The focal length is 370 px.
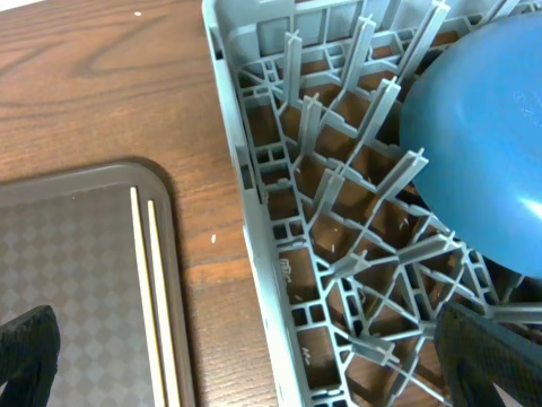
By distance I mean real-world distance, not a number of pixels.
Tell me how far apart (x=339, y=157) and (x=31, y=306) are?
11.48 inches

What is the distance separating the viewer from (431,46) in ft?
1.121

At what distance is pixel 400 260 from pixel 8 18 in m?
0.468

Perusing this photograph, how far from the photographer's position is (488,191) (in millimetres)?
221

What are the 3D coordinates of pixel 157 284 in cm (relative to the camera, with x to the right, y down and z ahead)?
(-9.3, 6.6, 29.6)

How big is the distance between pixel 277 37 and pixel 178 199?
16.9 centimetres

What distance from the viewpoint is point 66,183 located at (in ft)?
1.056

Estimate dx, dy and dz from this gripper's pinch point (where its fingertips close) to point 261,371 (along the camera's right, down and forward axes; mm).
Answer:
(-2, 95, 188)

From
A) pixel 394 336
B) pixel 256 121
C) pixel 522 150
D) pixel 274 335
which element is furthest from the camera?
pixel 256 121

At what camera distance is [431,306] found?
0.283 meters

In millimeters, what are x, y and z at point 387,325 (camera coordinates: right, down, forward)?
(87, 91, 280)

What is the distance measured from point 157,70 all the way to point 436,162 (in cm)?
27.1

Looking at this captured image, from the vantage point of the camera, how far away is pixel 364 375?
278mm

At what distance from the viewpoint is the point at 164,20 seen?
0.375m

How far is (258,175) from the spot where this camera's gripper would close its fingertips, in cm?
16.7

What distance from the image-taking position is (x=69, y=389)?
0.083 metres

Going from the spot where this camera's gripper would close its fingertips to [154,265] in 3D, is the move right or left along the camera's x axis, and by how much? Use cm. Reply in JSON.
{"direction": "left", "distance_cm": 9.2}

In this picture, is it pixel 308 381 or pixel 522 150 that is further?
pixel 308 381

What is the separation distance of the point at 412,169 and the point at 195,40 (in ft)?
0.843

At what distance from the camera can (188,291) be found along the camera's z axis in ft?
0.982

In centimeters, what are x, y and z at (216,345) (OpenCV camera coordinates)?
(-4.4, 11.2, 28.8)

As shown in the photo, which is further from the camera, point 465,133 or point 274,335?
point 465,133

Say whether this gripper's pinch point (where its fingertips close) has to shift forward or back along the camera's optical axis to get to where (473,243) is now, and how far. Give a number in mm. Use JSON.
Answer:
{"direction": "forward", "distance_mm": 144}

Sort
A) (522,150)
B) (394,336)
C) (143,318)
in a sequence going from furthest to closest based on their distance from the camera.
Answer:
(143,318) → (394,336) → (522,150)

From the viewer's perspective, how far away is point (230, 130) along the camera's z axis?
9.00 inches

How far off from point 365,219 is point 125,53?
28.7cm

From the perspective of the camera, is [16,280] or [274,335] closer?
[274,335]
